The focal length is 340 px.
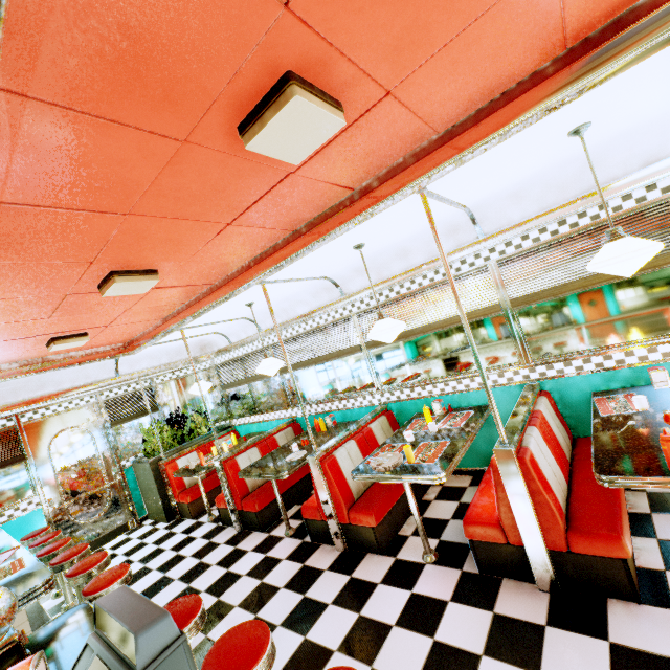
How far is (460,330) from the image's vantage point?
4148 mm

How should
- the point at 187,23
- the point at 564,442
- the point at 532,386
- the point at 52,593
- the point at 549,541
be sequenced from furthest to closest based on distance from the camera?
the point at 52,593
the point at 532,386
the point at 564,442
the point at 549,541
the point at 187,23

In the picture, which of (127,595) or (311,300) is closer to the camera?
(127,595)

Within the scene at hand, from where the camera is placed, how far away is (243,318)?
19.4 ft

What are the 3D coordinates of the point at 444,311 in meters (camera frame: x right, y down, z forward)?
(1.36, -0.29, 4.17)

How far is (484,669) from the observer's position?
2072 mm

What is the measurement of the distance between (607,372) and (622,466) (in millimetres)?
1587

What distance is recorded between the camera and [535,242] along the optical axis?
3484 mm

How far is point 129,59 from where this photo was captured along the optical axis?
1.02 m

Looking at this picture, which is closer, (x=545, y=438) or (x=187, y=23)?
(x=187, y=23)

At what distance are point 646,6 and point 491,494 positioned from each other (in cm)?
327

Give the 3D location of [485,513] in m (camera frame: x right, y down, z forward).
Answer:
(1.25, 1.49, 2.79)

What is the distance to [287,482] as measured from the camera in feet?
16.8

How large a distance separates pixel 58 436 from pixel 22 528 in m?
1.42

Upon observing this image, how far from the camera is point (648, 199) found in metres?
2.93

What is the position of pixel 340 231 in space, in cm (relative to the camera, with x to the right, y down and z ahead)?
(5, -81, 263)

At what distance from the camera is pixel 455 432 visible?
11.5 ft

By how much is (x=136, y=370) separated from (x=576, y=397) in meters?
6.69

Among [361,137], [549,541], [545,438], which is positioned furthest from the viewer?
[545,438]

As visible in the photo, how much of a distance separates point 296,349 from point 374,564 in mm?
3389

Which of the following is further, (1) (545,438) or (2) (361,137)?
(1) (545,438)

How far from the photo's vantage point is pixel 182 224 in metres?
2.16

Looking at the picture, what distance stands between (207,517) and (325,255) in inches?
192
